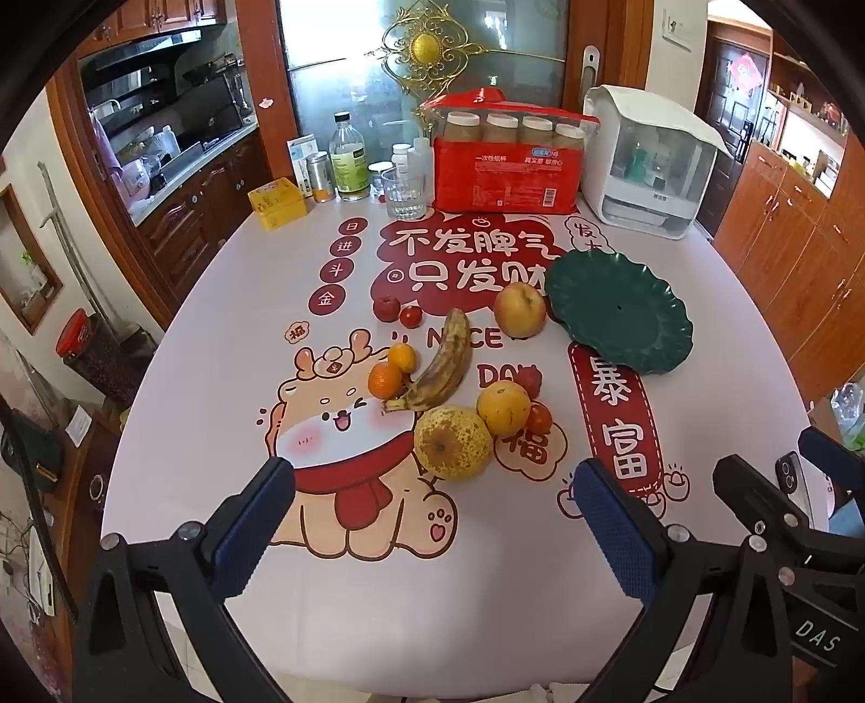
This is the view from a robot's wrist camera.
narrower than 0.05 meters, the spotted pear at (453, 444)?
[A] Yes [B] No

[B]

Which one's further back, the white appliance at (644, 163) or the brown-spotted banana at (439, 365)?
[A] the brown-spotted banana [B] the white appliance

[B]

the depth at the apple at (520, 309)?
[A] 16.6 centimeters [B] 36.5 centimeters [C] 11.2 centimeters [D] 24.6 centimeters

[B]

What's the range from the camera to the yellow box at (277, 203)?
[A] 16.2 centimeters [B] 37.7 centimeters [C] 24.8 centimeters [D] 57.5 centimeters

[D]

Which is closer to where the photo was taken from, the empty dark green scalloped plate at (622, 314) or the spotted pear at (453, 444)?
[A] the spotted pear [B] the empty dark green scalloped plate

[A]

